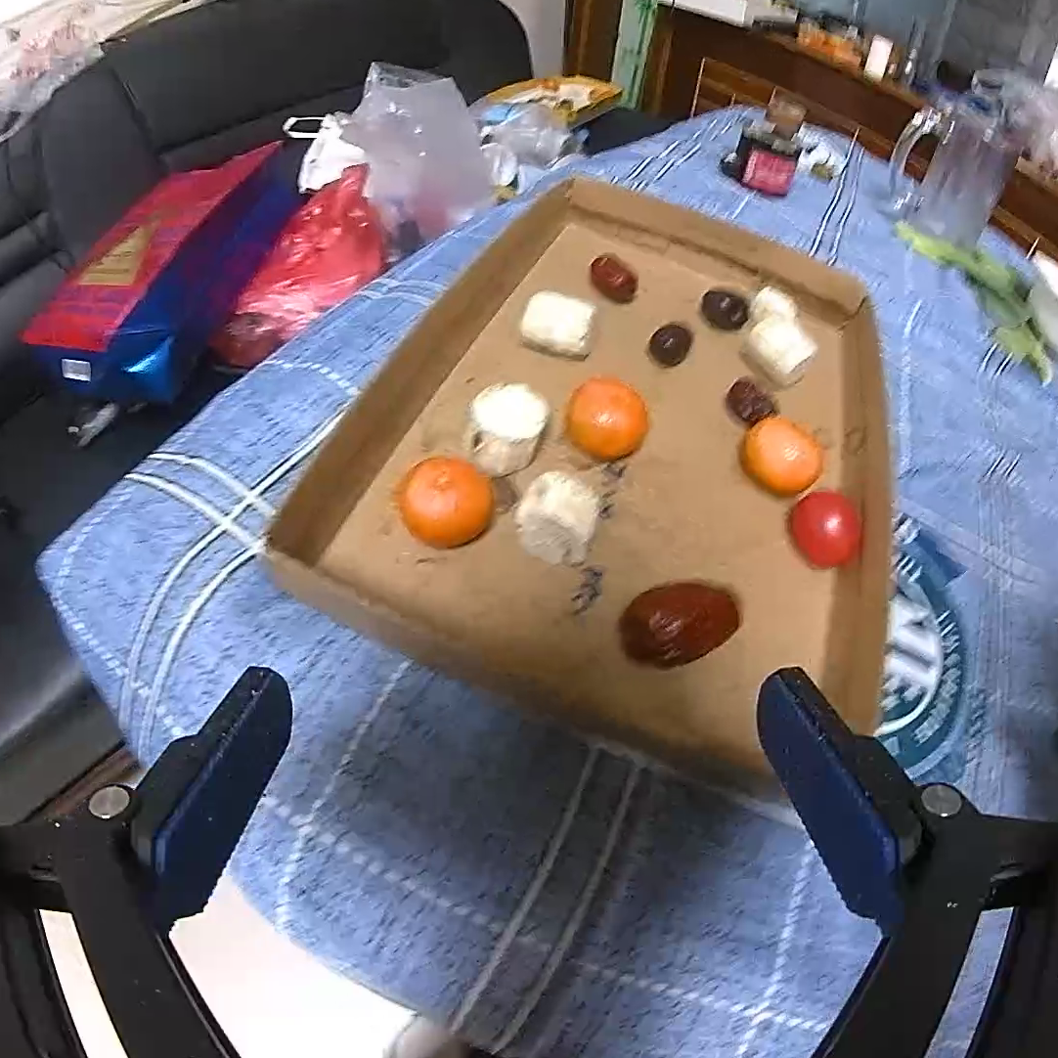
Query: With pixel x increasing to the right, is the image centre's x minus the red tomato near x=825, y=529's x-coordinate positive or negative?
Result: negative
Query: If the image were mistakenly rotated a full 360 degrees, which side of centre would the red tomato near x=825, y=529 land on, right or left?
Result: right
